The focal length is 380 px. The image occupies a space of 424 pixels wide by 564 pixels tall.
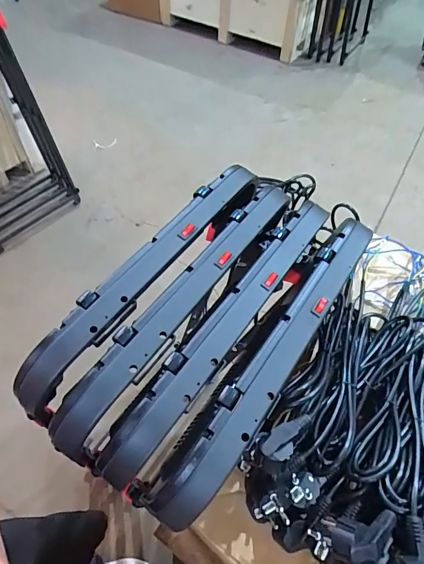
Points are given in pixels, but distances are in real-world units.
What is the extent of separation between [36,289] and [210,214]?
1.39 meters

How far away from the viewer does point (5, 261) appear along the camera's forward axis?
5.920ft

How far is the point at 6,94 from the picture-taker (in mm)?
1847

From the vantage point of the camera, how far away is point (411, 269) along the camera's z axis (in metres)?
0.64

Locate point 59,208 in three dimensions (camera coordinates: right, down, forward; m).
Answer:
(-0.808, -0.390, 2.028)

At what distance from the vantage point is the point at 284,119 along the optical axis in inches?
87.76

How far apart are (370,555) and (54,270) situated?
5.389 ft

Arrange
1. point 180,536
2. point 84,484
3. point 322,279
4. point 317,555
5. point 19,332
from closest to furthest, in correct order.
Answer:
1. point 317,555
2. point 322,279
3. point 180,536
4. point 84,484
5. point 19,332

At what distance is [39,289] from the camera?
5.539 feet

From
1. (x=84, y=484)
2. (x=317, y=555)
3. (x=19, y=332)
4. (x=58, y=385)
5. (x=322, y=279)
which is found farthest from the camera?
(x=19, y=332)

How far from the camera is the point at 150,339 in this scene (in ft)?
1.44

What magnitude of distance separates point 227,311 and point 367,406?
225 millimetres

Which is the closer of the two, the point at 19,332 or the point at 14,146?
the point at 19,332

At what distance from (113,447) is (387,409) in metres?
0.33

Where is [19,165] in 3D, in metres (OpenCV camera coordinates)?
(-1.061, -0.643, 2.110)

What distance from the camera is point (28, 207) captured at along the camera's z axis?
208.8cm

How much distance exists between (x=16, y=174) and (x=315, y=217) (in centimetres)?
206.0

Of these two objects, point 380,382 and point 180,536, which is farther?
point 180,536

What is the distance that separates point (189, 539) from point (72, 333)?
433mm

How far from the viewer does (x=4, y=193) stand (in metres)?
2.09

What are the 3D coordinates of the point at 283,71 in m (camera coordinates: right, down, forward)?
(0.458, -1.358, 2.463)

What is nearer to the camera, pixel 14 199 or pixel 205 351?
pixel 205 351

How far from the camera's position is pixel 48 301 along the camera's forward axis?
5.442 feet
